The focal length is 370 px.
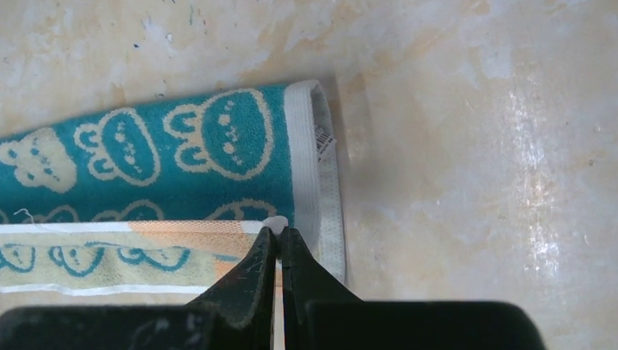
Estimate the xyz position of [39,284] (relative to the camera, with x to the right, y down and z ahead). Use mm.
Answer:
(-219, 88, 287)

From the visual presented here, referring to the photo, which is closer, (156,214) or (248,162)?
(248,162)

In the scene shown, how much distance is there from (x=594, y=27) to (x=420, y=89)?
7.2 cm

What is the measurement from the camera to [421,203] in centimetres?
19.3

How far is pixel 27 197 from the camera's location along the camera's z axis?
27.1 cm

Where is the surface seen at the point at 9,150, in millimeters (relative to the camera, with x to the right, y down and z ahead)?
(-222, -19, 263)

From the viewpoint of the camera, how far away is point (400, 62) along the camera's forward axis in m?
0.184

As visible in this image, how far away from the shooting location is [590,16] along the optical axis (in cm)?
15.9

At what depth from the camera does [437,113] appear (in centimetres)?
18.3

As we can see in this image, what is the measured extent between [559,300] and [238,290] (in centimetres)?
17.2

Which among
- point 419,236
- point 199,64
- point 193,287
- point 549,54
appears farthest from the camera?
point 193,287

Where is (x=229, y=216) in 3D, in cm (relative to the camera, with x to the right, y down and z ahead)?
(-4.7, 2.4, 21.7)

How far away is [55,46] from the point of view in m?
0.247

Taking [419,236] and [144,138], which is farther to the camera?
[144,138]

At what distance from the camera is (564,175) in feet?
0.563

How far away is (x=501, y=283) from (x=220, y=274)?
0.531ft

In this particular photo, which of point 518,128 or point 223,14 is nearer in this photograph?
point 518,128

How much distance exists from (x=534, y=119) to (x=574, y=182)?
34 millimetres

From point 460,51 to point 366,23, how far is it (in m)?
0.046

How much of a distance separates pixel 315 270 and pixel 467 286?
0.424 ft

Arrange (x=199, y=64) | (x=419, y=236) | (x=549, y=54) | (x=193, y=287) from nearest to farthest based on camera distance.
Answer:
(x=549, y=54) → (x=419, y=236) → (x=199, y=64) → (x=193, y=287)

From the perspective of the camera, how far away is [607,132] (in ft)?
0.538

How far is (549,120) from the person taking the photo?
0.169 metres
